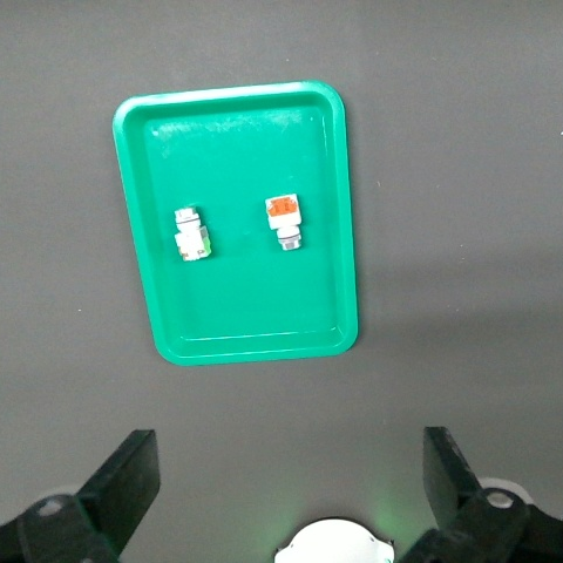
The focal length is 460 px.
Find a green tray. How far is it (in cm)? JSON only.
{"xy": [217, 151], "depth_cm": 54.5}
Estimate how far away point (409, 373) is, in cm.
62.9
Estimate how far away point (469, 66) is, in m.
0.518
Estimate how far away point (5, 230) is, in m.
0.573
